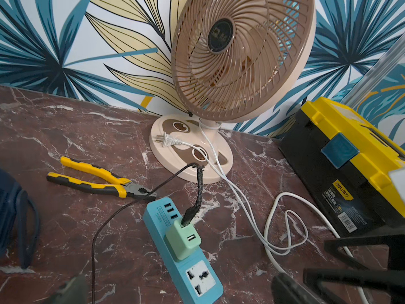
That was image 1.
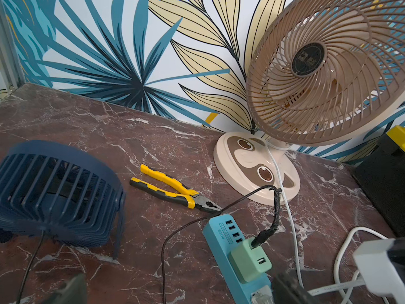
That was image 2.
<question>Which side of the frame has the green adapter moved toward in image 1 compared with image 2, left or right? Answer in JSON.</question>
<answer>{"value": "left"}</answer>
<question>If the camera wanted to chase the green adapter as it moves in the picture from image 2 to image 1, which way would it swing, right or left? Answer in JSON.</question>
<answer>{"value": "left"}</answer>
